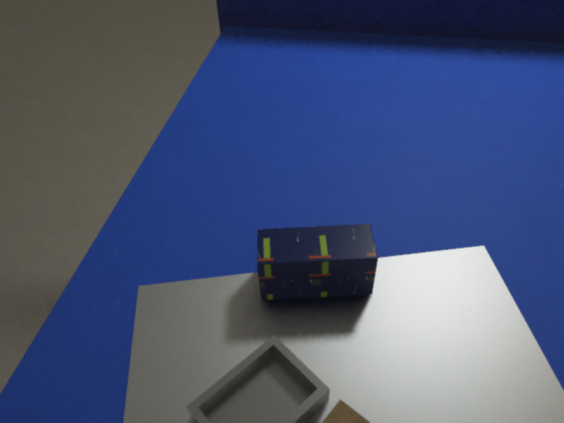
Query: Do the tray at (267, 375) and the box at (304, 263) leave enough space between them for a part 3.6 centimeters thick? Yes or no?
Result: yes
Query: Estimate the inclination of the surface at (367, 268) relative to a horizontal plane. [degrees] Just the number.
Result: 90
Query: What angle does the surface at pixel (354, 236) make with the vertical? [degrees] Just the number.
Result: 90
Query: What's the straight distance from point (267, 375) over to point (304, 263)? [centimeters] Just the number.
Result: 9.9
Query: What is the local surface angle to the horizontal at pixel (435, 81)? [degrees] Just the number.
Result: 0
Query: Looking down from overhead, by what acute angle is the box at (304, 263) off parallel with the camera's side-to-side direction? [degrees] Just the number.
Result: 2
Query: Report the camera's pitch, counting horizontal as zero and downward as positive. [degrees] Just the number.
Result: 45
